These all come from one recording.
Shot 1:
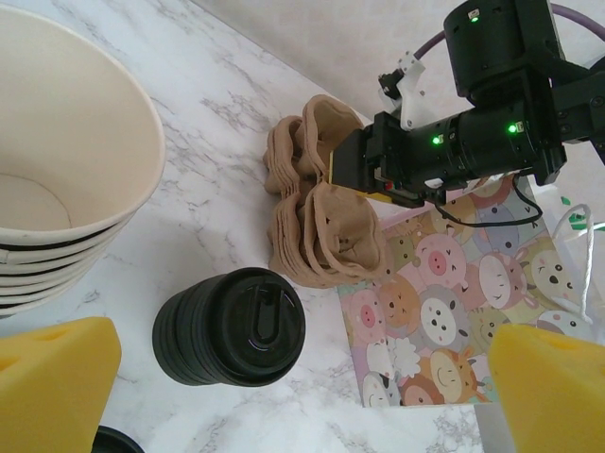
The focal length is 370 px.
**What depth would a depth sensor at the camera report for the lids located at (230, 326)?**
25.8 cm

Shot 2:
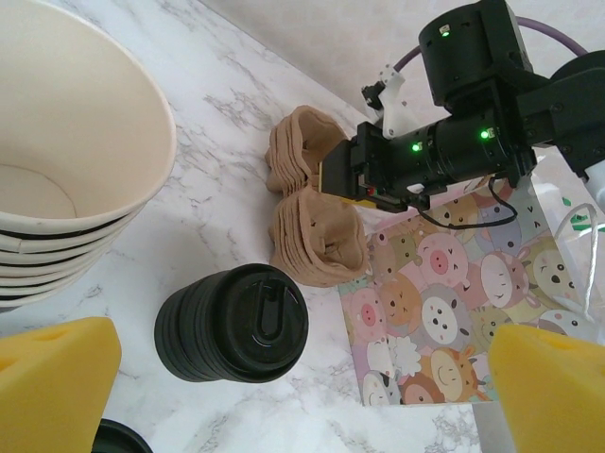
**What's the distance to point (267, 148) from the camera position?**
51.1 cm

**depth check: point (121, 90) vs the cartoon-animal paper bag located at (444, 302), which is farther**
the cartoon-animal paper bag located at (444, 302)

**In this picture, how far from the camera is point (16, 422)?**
6.3 cm

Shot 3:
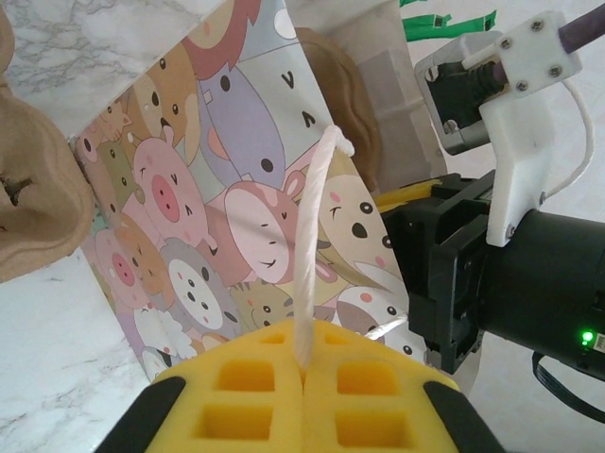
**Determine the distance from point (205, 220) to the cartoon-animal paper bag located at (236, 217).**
2.5 cm

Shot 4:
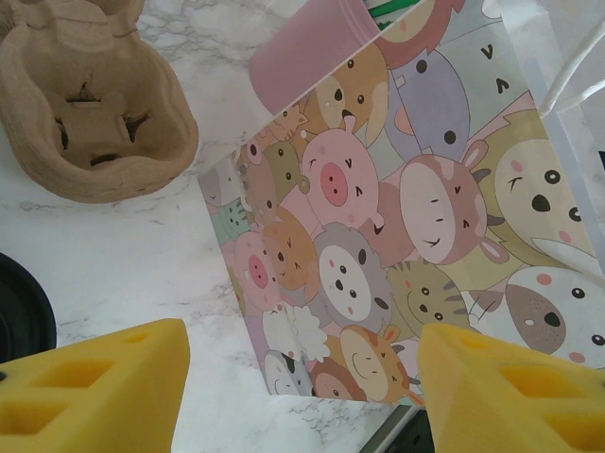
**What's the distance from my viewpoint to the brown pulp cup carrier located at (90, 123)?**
25.5 cm

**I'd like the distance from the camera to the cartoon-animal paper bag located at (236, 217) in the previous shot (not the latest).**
17.4 cm

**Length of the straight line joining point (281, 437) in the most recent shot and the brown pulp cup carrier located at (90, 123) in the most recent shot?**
30.1 cm

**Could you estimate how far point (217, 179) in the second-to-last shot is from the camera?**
17.2 cm

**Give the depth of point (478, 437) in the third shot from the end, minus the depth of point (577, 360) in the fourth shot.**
48.0 cm

